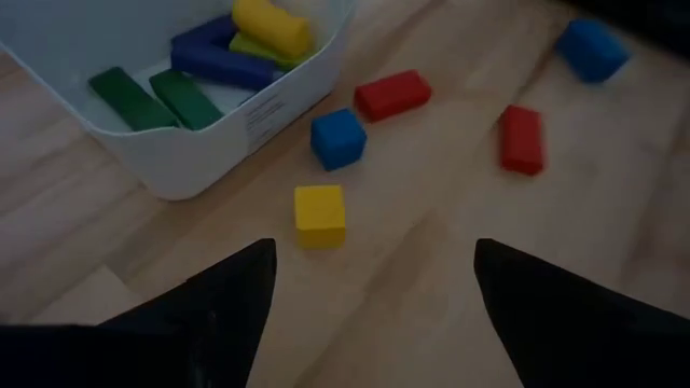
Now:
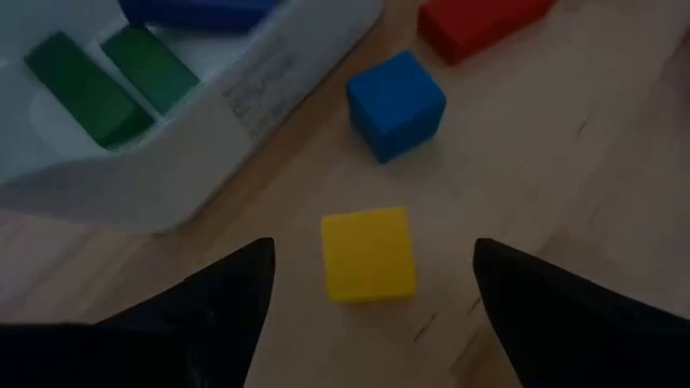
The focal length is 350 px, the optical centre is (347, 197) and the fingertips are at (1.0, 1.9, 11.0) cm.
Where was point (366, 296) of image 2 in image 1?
[319, 228]
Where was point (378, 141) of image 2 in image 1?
[327, 155]
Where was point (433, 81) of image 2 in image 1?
[361, 127]
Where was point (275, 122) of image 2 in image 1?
[263, 140]
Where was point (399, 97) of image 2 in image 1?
[341, 131]
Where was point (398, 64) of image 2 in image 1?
[342, 114]
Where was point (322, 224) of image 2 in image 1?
[296, 191]
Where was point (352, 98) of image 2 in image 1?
[314, 129]
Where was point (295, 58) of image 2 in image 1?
[285, 104]
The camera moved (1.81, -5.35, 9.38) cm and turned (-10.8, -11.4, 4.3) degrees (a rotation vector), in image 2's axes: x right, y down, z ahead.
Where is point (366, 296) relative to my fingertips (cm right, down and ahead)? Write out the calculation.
Match in image 1: (319, 228)
Lens distortion: small
Corrected for the turn = (319, 228) rotated by (10.8, 11.4, -4.3) degrees = (389, 161)
Parallax in y = 161 - 296 = -135 px
Pixels from centre = 161 - 197 = -36 px
Depth = (focal length · move down - pixels from centre · move ahead) / parallax = (350 · (-5.35) - (-36) · 9.38) / (-135) = (-1872.5 - (-337.68)) / (-135) = -1534.82 / (-135) = 11.4 cm
Right of the camera = (x - centre x) · depth / focal length = (366 - 347) · 11.4 / 350 = 0.6 cm
Down from the camera = (y - centre y) · depth / focal length = (296 - 197) · 11.4 / 350 = 3.2 cm
Offset = (right, down, depth) - fingertips = (0.6, 3.2, 11.4) - (1.0, 1.9, 11.0) = (-0.4, 1.3, 0.4) cm
Between the fingers? maybe
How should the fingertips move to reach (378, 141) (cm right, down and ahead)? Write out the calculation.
Match in image 1: (327, 155)
Lens distortion: small
Corrected for the turn = (327, 155) rotated by (10.8, 11.4, -4.3) degrees = (392, 84)
Parallax in y = 84 - 141 = -57 px
Pixels from centre = 84 - 197 = -113 px
Depth = (focal length · move down - pixels from centre · move ahead) / parallax = (350 · (-5.35) - (-113) · 9.38) / (-57) = (-1872.5 - (-1059.94)) / (-57) = -812.56 / (-57) = 14.3 cm
Right of the camera = (x - centre x) · depth / focal length = (378 - 347) · 14.3 / 350 = 1.3 cm
Down from the camera = (y - centre y) · depth / focal length = (141 - 197) · 14.3 / 350 = -2.3 cm
Offset = (right, down, depth) - fingertips = (1.3, -2.3, 14.3) - (1.0, 1.9, 11.0) = (0.3, -4.2, 3.3) cm
Between the fingers? no
